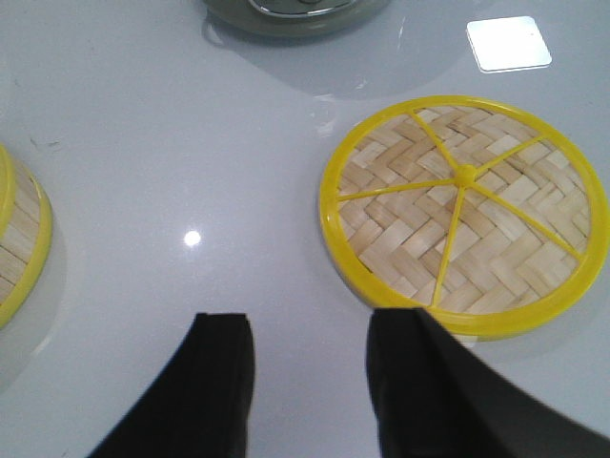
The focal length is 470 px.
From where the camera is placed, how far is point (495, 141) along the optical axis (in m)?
0.38

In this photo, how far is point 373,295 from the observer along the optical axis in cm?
33.8

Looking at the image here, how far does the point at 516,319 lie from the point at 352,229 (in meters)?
0.13

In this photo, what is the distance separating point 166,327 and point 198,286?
0.04 m

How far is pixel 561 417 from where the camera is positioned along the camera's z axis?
0.07 metres

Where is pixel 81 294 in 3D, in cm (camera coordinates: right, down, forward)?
(-17.5, 6.1, 37.6)

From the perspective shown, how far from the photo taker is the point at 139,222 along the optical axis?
406mm

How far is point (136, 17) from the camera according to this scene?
0.55m

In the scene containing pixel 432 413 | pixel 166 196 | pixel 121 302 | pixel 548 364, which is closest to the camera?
pixel 432 413

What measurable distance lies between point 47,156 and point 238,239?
214 millimetres

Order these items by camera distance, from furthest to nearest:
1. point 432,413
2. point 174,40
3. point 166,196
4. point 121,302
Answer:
point 174,40, point 166,196, point 121,302, point 432,413

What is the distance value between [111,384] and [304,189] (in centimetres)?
21.3

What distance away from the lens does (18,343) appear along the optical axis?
35.9cm

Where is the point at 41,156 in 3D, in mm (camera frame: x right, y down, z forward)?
(-249, -59, 452)

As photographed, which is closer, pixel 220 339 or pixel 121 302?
pixel 220 339

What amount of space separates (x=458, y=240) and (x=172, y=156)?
26.6cm

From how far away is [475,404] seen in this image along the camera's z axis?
0.07 meters

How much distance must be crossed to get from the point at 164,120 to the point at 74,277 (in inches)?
6.77

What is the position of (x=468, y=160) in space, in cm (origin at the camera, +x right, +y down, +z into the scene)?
(13.0, -4.5, 36.9)

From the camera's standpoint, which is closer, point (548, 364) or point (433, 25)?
point (548, 364)

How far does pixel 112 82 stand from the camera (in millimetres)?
497

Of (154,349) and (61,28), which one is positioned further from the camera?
(61,28)

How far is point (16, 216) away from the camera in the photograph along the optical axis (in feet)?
1.19
